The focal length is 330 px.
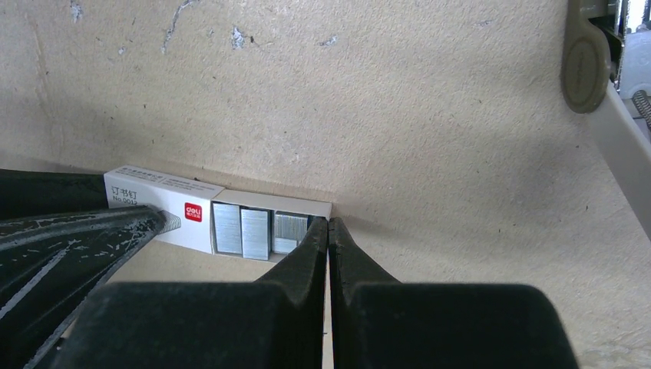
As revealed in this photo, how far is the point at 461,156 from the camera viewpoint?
13.5 centimetres

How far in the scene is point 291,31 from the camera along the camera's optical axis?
126 mm

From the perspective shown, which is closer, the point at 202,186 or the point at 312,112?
the point at 312,112

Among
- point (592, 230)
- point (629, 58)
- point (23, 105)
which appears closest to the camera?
point (629, 58)

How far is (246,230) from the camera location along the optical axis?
15.4 centimetres

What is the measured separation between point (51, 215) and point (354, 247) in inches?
4.41

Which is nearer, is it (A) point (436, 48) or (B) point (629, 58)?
(B) point (629, 58)

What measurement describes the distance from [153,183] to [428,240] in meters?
0.130

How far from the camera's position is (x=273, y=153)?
5.87 inches

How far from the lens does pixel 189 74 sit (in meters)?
0.140

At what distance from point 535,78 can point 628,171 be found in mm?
47

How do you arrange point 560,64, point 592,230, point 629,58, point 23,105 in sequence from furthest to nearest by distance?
point 23,105, point 592,230, point 560,64, point 629,58

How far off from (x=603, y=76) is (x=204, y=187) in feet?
0.507

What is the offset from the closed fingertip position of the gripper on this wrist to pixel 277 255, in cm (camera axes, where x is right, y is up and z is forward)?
(-2.4, -1.6, 1.1)

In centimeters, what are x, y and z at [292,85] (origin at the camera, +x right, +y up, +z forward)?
(-1.6, 4.2, 13.5)

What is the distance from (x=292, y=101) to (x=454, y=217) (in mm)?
86

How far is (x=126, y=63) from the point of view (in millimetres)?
143

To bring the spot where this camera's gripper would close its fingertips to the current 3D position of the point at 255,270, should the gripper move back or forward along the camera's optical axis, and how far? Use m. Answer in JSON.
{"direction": "forward", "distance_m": 0.031}

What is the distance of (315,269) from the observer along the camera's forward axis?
0.290 ft

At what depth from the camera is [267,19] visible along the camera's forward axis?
0.413 ft

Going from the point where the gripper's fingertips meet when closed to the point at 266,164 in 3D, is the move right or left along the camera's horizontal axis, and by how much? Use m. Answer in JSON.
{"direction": "left", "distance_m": 0.028}

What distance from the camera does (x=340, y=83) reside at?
131mm

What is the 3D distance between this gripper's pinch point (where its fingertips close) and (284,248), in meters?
0.026

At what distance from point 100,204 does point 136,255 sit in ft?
0.150

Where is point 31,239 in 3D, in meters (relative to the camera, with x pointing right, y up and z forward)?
(-0.103, -0.017, 0.113)

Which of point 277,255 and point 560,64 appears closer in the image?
point 560,64

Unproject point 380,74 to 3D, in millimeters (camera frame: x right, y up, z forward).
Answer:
(19, 44, 127)
